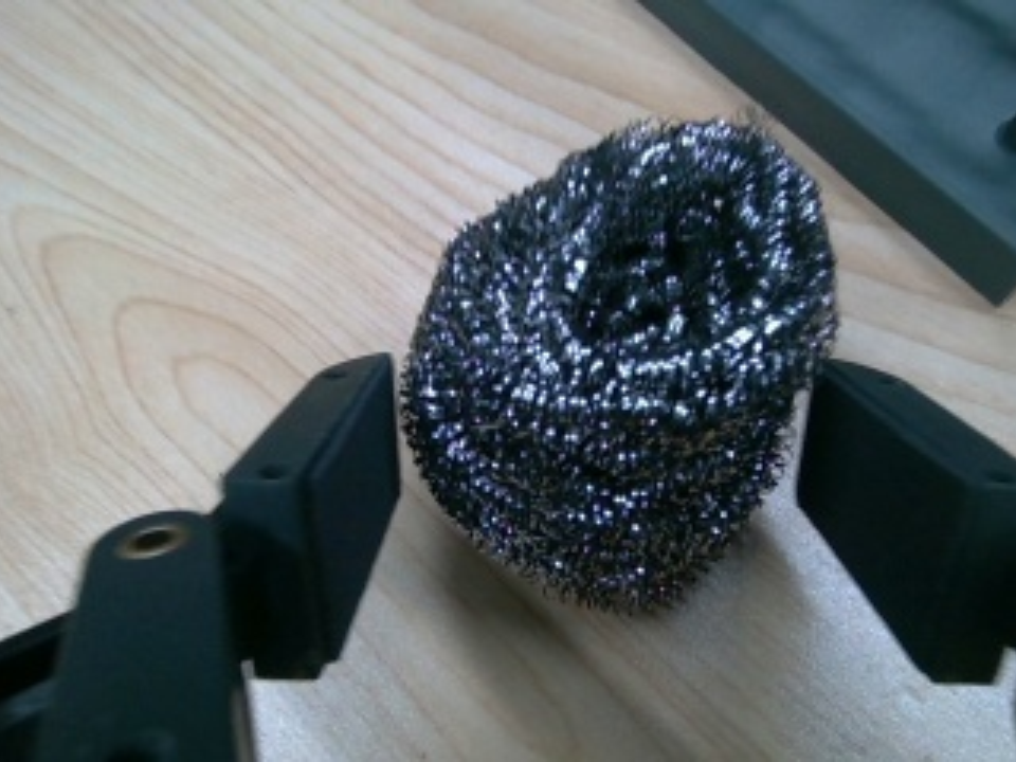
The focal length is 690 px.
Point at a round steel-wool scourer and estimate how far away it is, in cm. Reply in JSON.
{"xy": [623, 338], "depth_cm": 7.4}
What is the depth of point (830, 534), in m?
0.088
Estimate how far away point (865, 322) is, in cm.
13.3
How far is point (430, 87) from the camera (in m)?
0.173
